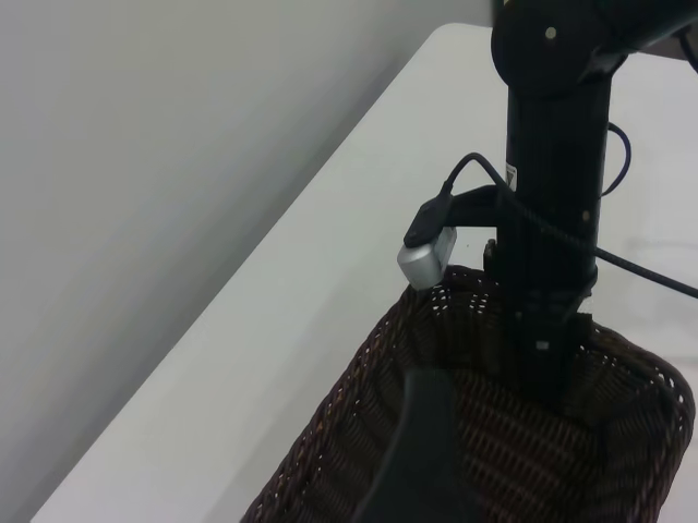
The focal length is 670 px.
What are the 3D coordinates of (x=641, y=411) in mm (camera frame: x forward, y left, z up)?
(494, -209, -104)

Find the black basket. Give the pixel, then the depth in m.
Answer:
[480, 437], 0.583 m

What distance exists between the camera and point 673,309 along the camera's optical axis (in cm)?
62.1

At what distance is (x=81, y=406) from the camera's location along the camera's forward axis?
0.738 m

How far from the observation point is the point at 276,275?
756 millimetres

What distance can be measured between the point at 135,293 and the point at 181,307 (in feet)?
0.256

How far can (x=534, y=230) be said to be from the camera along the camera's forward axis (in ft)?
1.444

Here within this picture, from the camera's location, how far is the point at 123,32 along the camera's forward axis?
0.604 meters

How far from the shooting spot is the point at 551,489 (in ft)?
1.790

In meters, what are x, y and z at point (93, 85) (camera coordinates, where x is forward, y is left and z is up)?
(0.601, 0.234, 0.165)

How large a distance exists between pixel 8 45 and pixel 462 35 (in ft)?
1.847

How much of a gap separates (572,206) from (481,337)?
0.621ft

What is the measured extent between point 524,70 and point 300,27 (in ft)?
1.577

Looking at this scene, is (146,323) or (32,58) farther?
(146,323)

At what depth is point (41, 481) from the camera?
72.9cm

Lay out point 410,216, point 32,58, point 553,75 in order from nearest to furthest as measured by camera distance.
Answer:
point 553,75
point 32,58
point 410,216

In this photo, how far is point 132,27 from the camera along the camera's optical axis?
24.00 inches

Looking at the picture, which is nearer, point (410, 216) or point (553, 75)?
point (553, 75)
